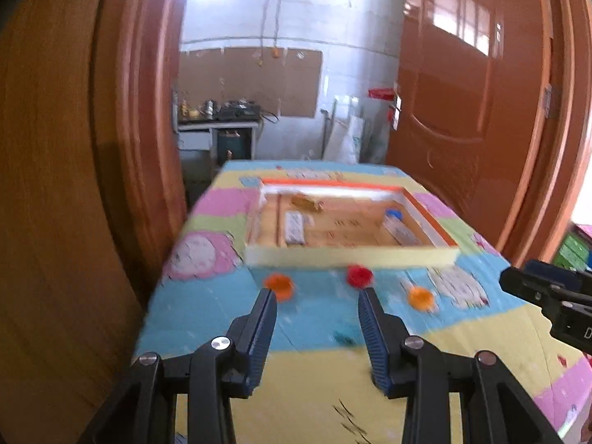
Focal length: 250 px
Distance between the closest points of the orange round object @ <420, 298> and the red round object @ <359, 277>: 4.6cm
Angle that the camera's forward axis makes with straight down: 61°
